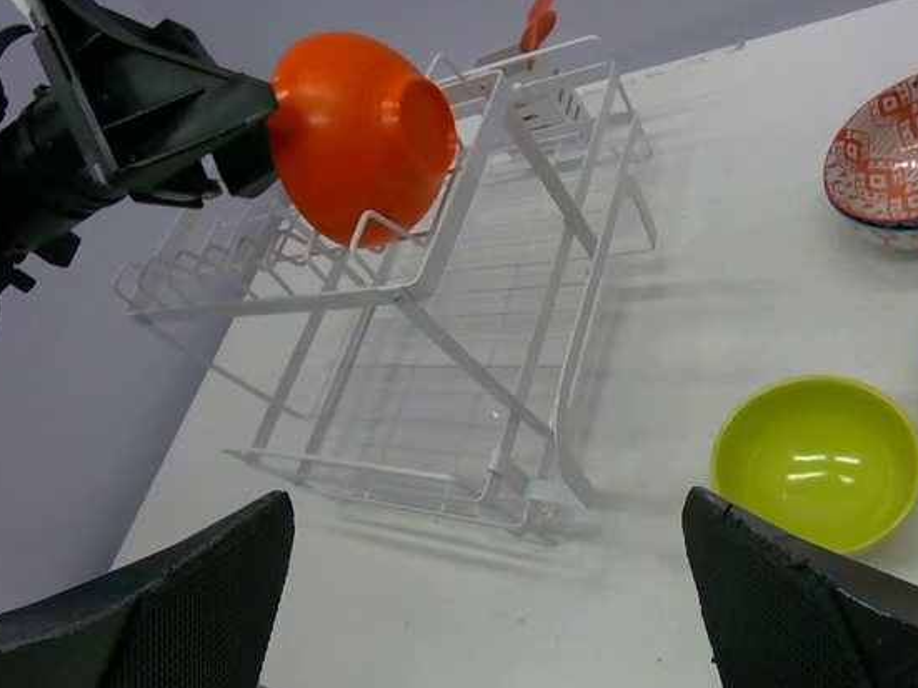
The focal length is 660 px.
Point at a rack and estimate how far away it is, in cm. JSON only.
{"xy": [432, 393], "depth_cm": 63.9}
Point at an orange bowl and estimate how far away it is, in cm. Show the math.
Position in the image: (360, 129)
Edge pixels: (338, 33), (381, 213)
Apparent span = sqrt((381 - 338)^2 + (213 - 33)^2) = 185 px
Real span: about 9.0 cm
Distance = focal length * real span / apparent span = 660 * 9.0 / 185 = 32.1 cm
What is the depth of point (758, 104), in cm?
59.2
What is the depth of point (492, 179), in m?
0.75
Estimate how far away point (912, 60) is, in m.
0.53
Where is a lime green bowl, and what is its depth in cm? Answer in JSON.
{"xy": [820, 453], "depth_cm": 40.0}
